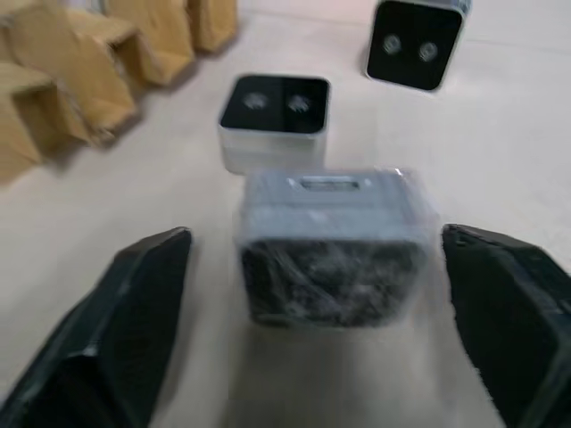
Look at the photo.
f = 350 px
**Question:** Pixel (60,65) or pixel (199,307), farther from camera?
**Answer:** pixel (60,65)

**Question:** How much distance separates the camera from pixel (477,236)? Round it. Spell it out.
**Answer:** eight centimetres

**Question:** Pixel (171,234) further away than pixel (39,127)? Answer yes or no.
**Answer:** no

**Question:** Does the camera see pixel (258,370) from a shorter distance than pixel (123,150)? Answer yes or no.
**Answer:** yes

